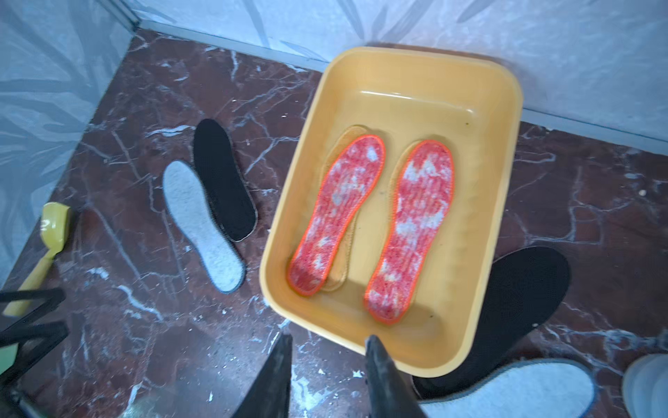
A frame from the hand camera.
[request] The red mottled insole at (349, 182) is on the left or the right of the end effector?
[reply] right
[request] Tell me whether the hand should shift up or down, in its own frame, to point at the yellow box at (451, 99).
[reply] up
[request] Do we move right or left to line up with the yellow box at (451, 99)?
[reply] right
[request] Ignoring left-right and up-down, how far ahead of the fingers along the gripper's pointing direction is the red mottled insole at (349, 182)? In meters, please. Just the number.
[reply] 0.265
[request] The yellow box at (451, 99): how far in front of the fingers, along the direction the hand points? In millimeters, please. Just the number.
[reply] 310
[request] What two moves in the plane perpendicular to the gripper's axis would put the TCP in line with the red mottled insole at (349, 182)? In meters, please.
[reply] 0.031 right, 0.032 down
